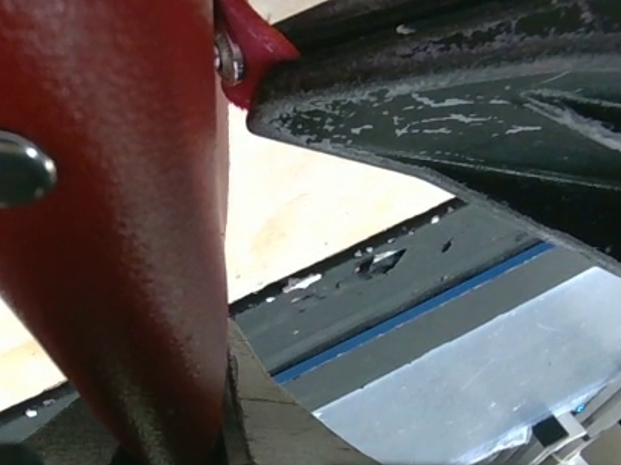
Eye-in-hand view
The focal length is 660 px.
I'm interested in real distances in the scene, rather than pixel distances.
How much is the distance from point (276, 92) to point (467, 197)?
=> 0.036 m
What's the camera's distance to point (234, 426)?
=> 0.087 m
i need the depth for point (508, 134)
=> 0.097 m
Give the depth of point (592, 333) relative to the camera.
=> 0.503 m
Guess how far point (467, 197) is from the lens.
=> 0.108 m
